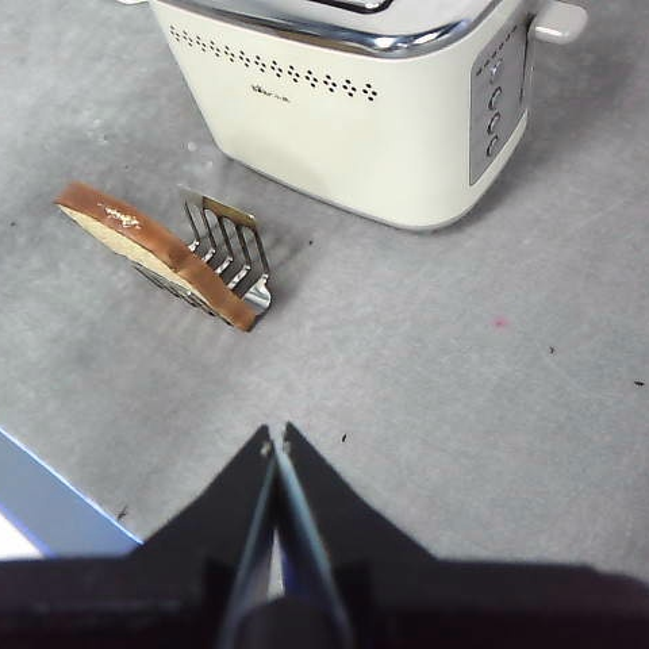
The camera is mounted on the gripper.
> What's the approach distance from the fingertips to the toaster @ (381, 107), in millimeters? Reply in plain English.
Looking down the gripper's axis, the fingertips are behind the toaster @ (381, 107) by 273 mm.
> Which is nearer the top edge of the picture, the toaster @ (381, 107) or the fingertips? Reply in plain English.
The toaster @ (381, 107) is nearer the top of the picture than the fingertips.
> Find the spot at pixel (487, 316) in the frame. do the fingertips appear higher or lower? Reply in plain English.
The fingertips are lower in the frame.
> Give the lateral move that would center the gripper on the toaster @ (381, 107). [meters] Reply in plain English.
The sideways correction needed to align the end effector with the toaster @ (381, 107) is 0.061 m to the right.
